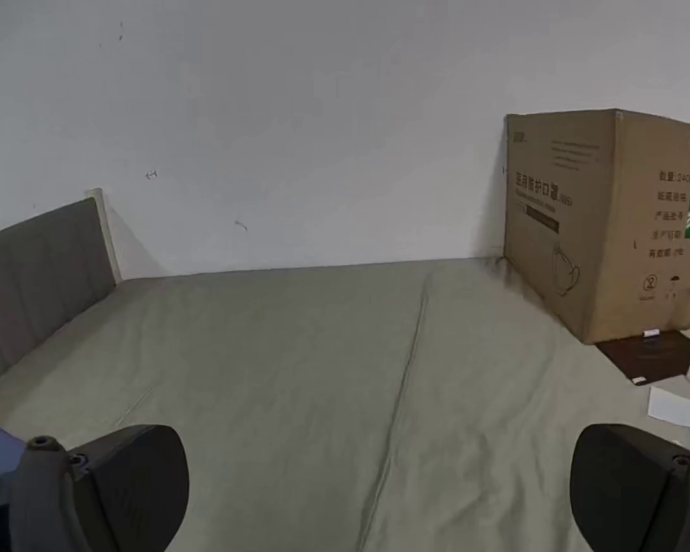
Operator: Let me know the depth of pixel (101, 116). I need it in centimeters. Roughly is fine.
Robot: 111 cm
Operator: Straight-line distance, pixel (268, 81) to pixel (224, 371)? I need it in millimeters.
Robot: 893 mm
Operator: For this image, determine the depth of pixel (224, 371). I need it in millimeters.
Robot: 714 mm
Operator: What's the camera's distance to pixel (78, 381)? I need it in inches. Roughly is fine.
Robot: 27 in
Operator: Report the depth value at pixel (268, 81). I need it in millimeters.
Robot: 1056 mm
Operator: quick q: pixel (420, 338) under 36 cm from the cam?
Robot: no
